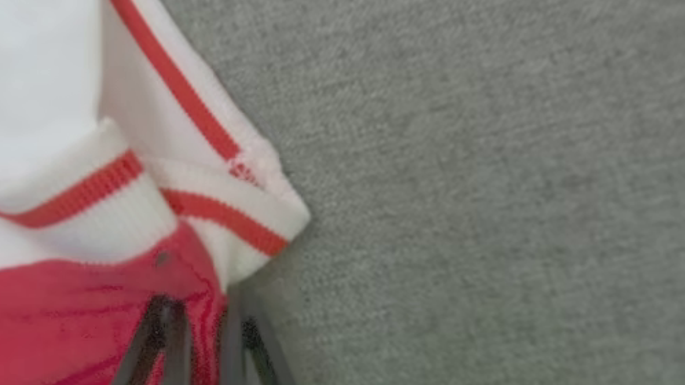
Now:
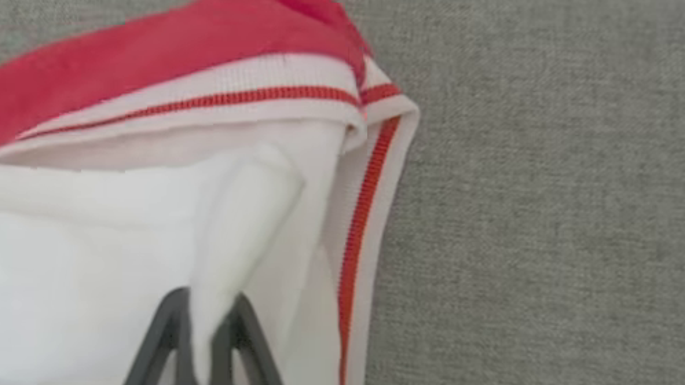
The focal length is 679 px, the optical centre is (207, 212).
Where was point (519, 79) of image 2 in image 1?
out of view
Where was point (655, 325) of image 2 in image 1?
out of view
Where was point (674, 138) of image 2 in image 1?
out of view
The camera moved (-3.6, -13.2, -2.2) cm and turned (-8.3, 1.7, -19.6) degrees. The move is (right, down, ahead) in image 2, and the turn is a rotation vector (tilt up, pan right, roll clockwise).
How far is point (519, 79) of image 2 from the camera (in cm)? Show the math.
Match in image 1: out of view, so can't triangulate
Depth by eye ≈ 16.1 cm
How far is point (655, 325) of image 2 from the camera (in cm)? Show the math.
Match in image 1: out of view, so can't triangulate
Depth by eye ≈ 14.2 cm
